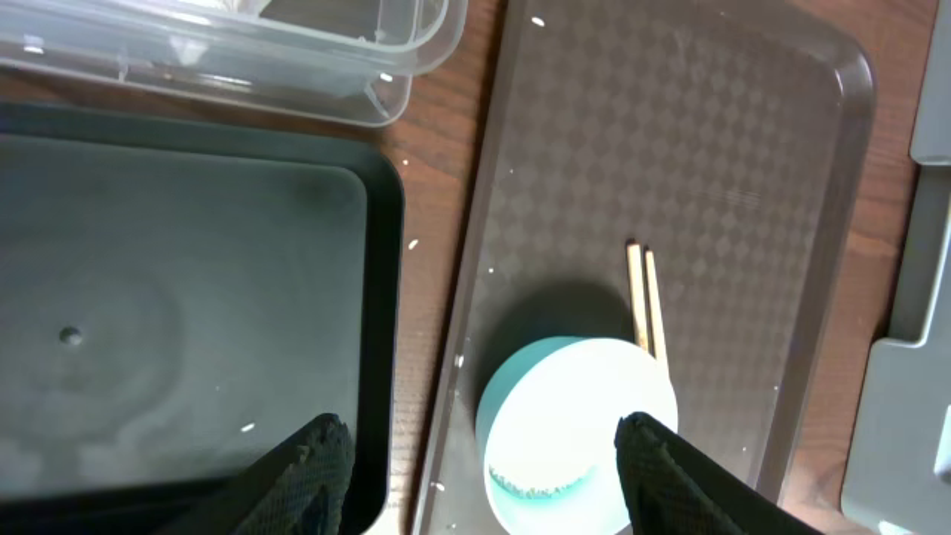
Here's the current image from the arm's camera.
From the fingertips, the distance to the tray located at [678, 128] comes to 27.9 cm.
